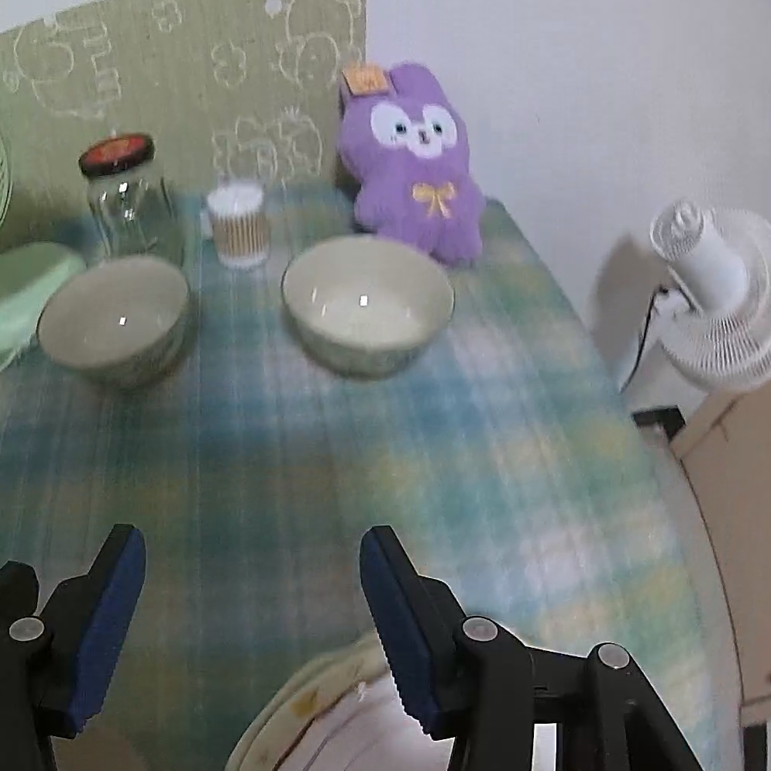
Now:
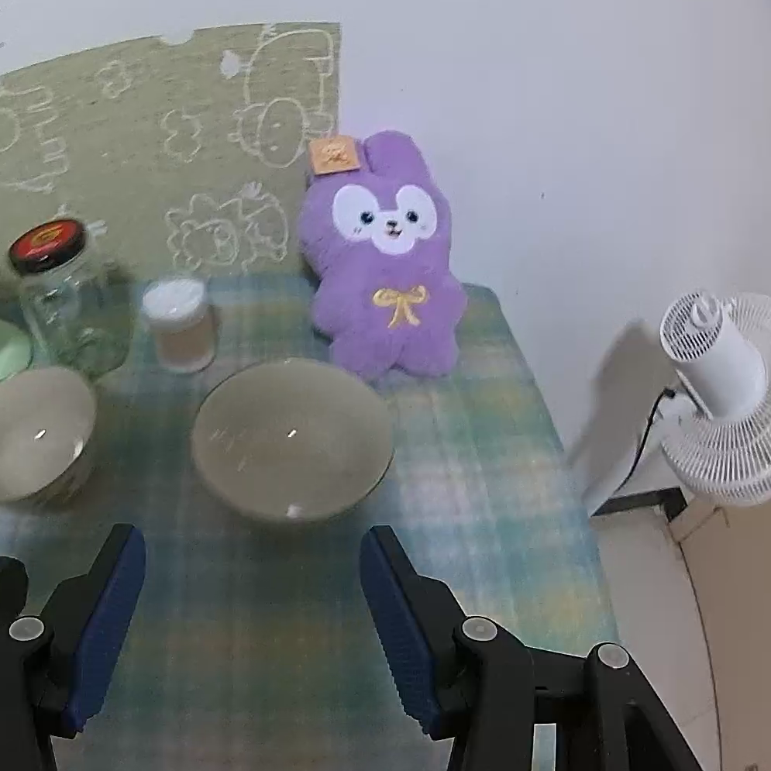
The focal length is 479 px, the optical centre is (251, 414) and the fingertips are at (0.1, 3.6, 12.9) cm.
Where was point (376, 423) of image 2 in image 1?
[437, 283]
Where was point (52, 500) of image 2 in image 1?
[149, 365]
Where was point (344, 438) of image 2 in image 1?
[411, 296]
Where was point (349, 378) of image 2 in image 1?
[407, 249]
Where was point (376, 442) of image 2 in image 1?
[440, 297]
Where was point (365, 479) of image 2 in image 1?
[436, 320]
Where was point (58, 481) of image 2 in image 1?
[159, 343]
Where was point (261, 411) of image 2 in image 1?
[334, 281]
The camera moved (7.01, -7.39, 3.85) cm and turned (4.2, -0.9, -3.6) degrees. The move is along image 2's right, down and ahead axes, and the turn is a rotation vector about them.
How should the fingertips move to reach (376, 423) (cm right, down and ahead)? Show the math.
In image 1: (437, 283)
Lens distortion: too large to triangulate
Depth ~ 30.0 cm
Right of the camera ~ 8.0 cm
Down from the camera ~ 0.6 cm
Offset = (right, down, depth) - fingertips = (8.0, 0.6, 30.0) - (0.1, 3.6, 12.9) = (7.9, -3.0, 17.1) cm
Between the fingers? no
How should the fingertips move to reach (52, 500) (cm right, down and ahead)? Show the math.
In image 1: (149, 365)
Lens distortion: too large to triangulate
Depth ~ 30.5 cm
Right of the camera ~ -13.7 cm
Down from the camera ~ 5.9 cm
Offset = (right, down, depth) - fingertips = (-13.7, 5.9, 30.5) - (0.1, 3.6, 12.9) = (-13.8, 2.3, 17.6) cm
Between the fingers? no
